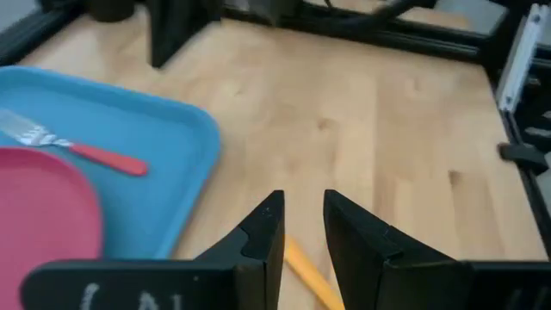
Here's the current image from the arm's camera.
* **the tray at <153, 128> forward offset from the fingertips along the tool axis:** 0.251 metres
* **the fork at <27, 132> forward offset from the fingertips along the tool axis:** 0.232 metres
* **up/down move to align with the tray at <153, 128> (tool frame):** 0.031 metres down
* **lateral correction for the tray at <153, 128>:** left
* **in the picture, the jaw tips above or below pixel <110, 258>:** above
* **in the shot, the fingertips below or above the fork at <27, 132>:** below
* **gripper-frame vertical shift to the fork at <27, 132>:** 0.031 metres down
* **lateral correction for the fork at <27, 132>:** left
